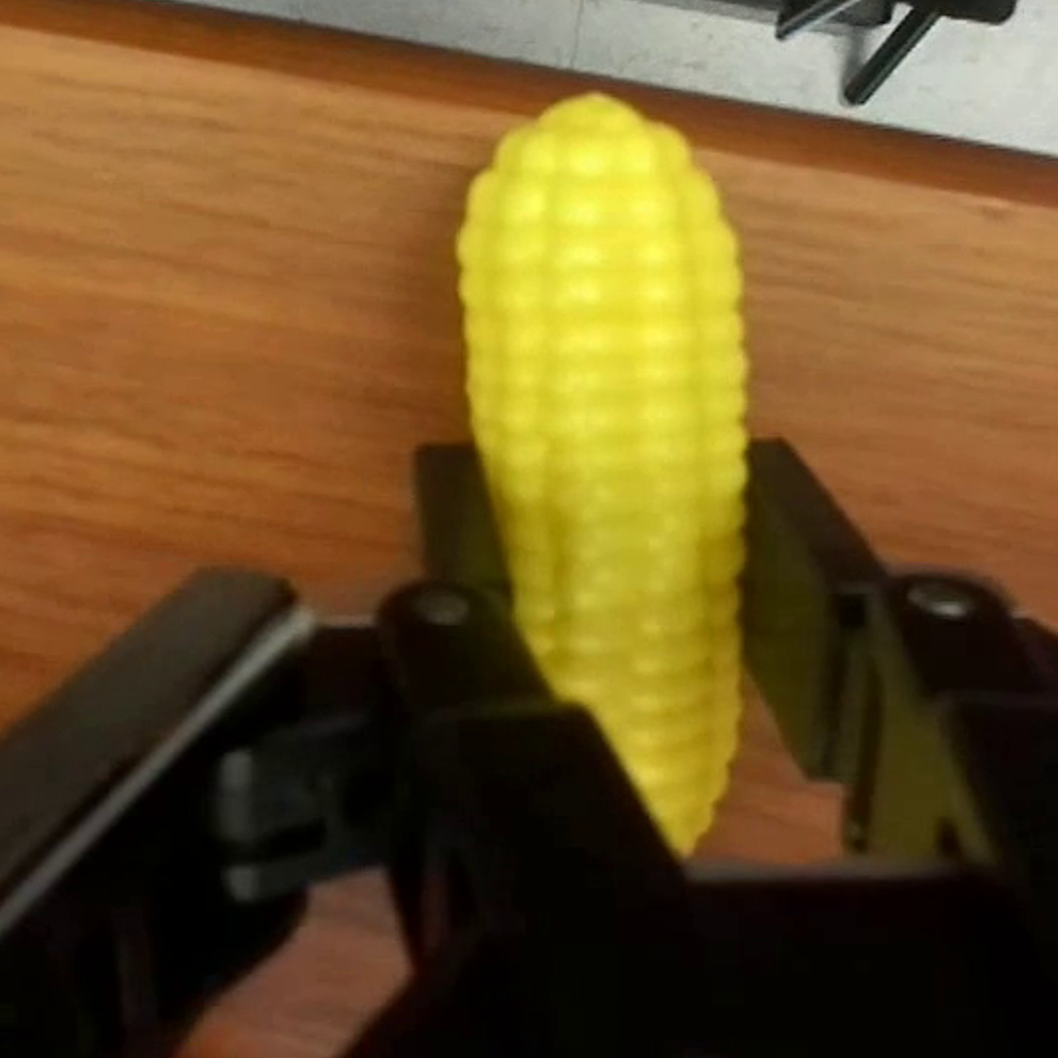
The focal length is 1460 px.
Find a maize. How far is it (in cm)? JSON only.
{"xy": [596, 241], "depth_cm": 15.2}
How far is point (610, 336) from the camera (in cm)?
15.1
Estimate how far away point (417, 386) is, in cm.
18.4
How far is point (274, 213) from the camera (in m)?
0.18
